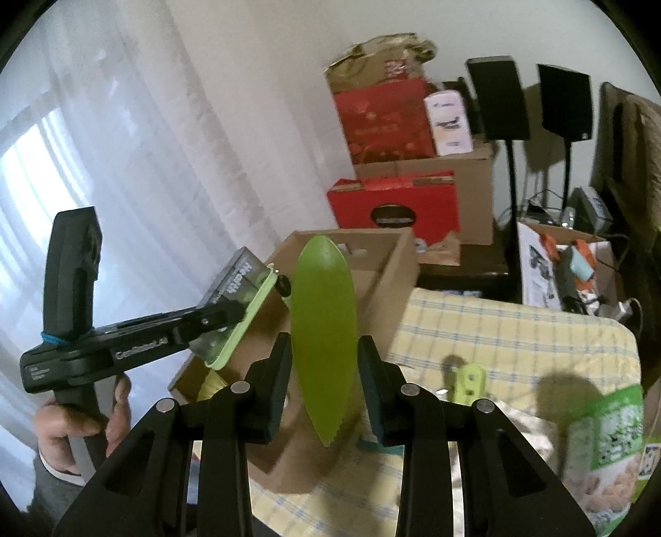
Where in the image do you see a yellow checked cloth, and how far from the camera (in centimetres)? Answer 'not visible' if you can't see it. -> x=515, y=330, 26.2cm
